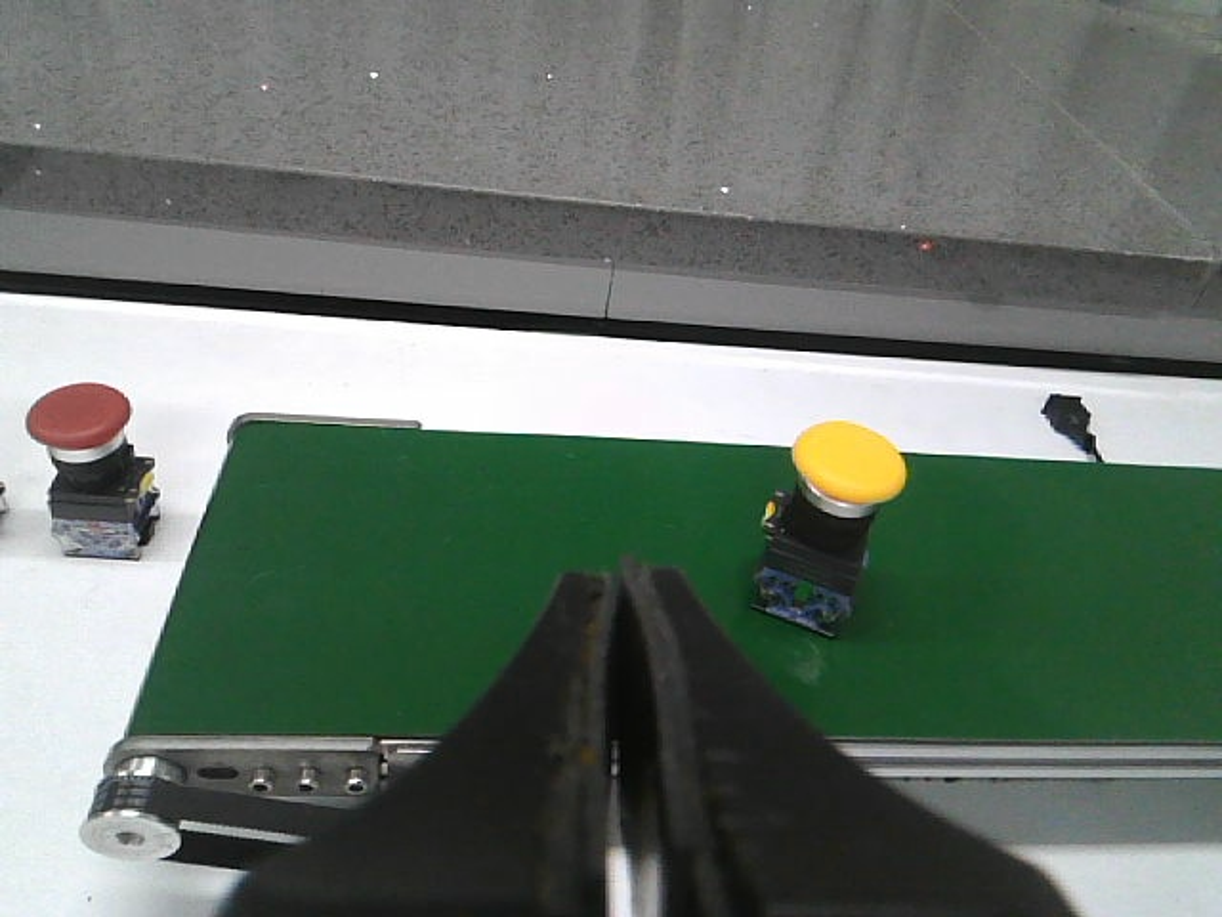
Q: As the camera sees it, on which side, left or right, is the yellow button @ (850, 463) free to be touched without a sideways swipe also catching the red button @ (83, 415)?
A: right
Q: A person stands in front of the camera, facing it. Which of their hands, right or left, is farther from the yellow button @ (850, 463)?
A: right
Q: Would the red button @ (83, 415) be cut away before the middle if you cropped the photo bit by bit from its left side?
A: yes
